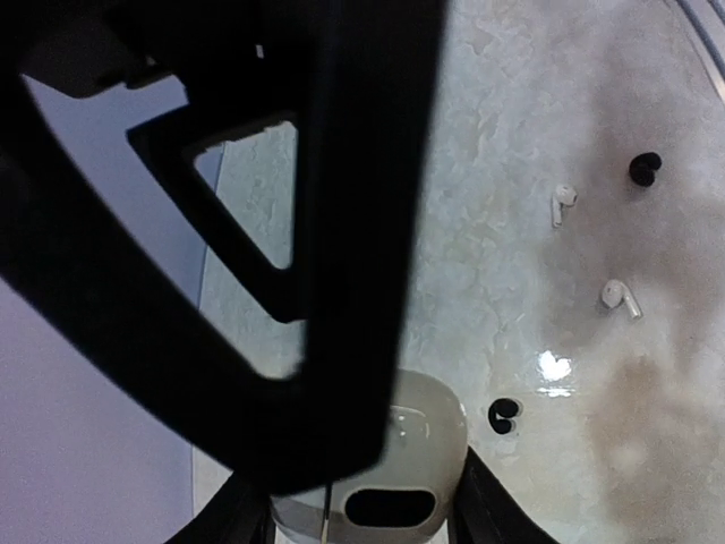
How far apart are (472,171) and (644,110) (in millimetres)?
156

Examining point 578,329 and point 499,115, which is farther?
point 499,115

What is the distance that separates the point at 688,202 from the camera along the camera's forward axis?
0.631ft

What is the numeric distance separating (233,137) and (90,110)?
0.63m

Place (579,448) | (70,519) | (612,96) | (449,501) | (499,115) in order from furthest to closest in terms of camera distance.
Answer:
(70,519), (499,115), (612,96), (579,448), (449,501)

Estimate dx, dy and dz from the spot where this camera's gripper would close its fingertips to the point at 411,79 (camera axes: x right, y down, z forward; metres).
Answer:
(0.004, -0.068, -0.063)

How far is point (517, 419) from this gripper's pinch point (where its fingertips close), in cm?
20.0

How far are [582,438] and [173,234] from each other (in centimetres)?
65.3

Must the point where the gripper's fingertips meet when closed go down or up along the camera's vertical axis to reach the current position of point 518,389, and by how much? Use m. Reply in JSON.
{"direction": "down", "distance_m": 0.035}

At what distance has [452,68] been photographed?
14.00 inches

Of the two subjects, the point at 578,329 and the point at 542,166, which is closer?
the point at 578,329

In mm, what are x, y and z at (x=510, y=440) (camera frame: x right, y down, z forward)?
(109, 125, 246)

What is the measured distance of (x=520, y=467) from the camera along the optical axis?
23.5cm

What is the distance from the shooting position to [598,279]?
0.755 feet

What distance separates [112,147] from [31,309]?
30.2 centimetres

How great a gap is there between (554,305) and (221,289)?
469 mm

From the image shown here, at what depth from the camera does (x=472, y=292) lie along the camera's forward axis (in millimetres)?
295

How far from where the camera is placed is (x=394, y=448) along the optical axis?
7.0cm

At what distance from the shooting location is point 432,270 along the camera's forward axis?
32.5cm

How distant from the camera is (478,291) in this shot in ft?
0.96

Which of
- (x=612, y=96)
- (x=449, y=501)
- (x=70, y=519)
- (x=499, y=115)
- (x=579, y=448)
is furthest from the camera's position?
(x=70, y=519)

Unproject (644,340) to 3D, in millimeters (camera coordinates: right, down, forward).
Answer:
(184, 48, 200)

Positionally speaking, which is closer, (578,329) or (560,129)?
(578,329)

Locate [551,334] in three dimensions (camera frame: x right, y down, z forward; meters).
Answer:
(0.135, 0.048, 0.246)

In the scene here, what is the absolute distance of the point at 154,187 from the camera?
606 mm

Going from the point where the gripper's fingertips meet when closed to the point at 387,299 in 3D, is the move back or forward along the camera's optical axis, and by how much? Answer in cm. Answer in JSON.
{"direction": "back", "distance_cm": 5.5}

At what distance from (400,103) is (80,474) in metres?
0.67
